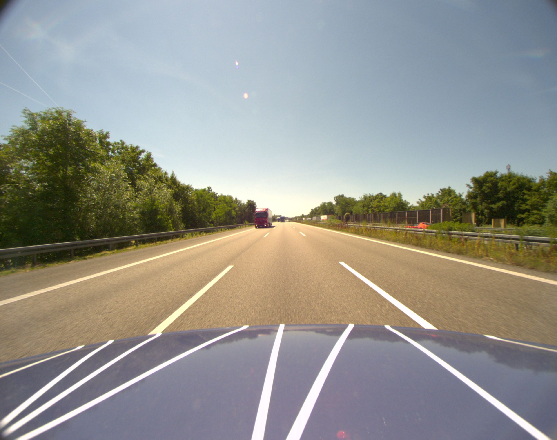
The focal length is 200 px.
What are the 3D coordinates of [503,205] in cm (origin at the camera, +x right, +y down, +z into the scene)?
(3261, -214, 2914)

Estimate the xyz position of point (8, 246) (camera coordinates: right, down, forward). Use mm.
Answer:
(-11213, 1107, 8685)

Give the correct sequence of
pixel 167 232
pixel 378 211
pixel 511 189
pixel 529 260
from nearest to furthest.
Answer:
pixel 529 260
pixel 167 232
pixel 511 189
pixel 378 211

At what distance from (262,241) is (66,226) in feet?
36.9

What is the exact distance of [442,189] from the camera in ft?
144

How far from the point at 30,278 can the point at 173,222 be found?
586 inches

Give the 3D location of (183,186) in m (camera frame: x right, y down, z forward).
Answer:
(-12.92, -4.57, 28.10)

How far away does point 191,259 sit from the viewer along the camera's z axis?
29.8ft

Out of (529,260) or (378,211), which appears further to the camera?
(378,211)

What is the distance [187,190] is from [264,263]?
2532cm

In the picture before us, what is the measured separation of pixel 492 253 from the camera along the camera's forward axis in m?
7.60

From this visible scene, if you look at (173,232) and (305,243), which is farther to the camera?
(173,232)

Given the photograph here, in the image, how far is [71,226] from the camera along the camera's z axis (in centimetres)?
1165

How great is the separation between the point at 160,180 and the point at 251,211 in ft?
154

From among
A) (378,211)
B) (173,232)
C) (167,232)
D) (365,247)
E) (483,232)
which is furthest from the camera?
(378,211)

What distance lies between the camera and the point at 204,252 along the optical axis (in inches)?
437

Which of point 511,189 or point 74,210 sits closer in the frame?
point 74,210

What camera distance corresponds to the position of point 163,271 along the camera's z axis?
277 inches

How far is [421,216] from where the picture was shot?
42.5 m

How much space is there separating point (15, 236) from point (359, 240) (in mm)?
18227

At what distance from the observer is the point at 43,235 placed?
1023cm

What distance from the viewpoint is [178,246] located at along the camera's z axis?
45.8 ft

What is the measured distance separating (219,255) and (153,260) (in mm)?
2804
